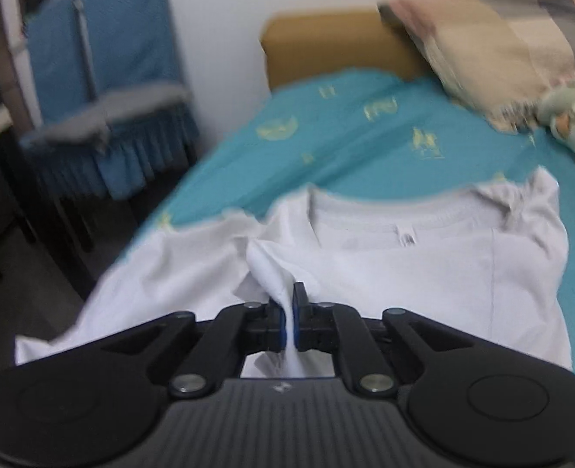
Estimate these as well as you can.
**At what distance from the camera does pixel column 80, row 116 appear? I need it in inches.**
Approx. 31.7 inches.

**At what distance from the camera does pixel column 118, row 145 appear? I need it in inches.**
Approx. 28.0 inches.

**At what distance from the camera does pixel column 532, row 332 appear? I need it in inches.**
Approx. 5.8 inches.

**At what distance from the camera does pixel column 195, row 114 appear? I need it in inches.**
Approx. 42.8 inches.

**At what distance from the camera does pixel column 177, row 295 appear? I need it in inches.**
Approx. 8.6 inches.

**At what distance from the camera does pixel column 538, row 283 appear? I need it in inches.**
Approx. 6.4 inches.

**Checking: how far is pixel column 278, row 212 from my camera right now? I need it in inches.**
Approx. 12.0 inches.

